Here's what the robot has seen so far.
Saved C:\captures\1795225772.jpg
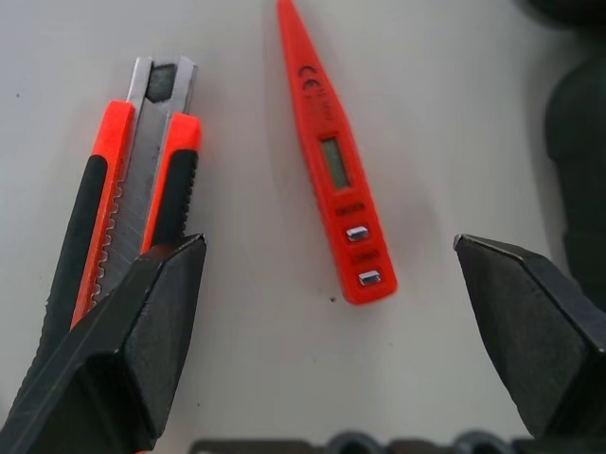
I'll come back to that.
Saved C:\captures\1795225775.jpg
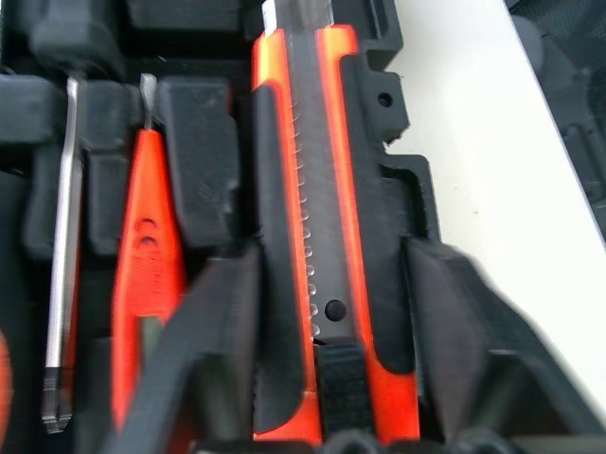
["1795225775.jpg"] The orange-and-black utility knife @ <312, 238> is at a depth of 100 millimeters.
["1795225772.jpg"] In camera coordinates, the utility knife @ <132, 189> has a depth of 117 millimeters.
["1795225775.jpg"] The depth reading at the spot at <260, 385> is 87 millimeters.
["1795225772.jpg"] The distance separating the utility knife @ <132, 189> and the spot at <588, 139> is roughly 145 millimeters.
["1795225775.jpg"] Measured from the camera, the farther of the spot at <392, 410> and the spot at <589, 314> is the spot at <589, 314>.
